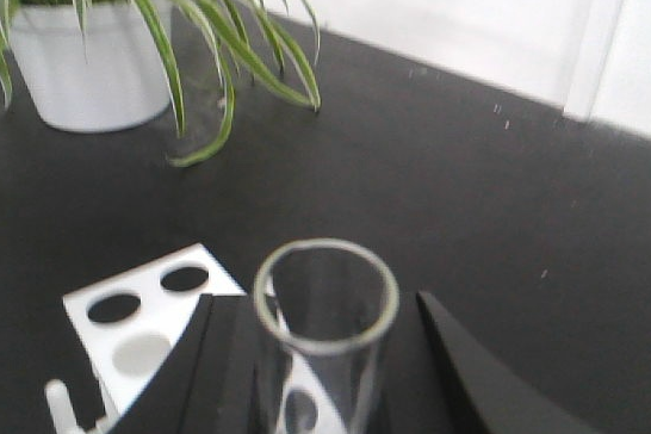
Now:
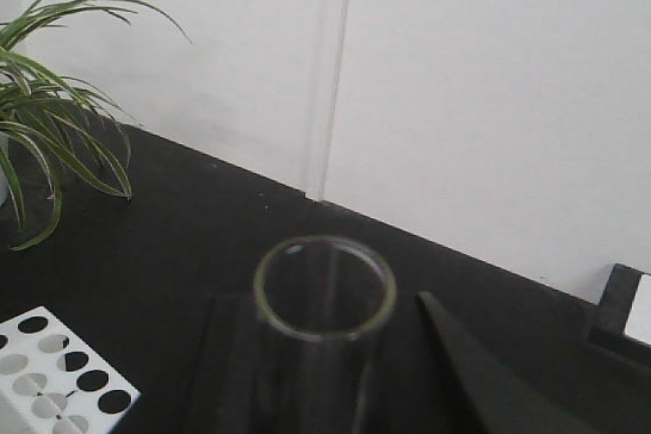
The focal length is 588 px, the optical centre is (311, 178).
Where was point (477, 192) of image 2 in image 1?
out of view
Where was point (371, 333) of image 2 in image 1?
on the gripper
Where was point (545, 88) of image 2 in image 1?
out of view
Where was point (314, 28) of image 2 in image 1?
out of view
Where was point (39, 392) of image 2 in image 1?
hidden
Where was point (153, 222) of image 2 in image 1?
[349, 139]
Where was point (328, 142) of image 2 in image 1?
[616, 28]
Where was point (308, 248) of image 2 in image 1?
on the gripper
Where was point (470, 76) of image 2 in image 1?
out of view
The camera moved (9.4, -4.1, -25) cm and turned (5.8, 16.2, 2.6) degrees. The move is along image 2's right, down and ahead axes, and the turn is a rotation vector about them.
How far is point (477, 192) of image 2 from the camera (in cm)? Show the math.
In image 1: out of view, so can't triangulate
Depth ≈ 82.2 cm
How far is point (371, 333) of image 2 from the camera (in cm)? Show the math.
In image 1: it moves with the camera, so can't triangulate
Depth ≈ 8.5 cm
